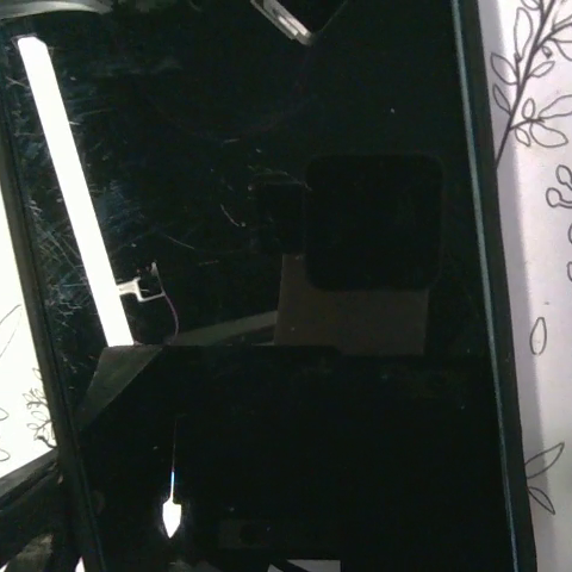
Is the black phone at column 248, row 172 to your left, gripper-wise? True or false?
True
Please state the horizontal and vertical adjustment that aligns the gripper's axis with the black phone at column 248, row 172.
Go 16 mm left and 52 mm up.
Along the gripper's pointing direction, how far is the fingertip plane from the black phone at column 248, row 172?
I'd say 16 mm.
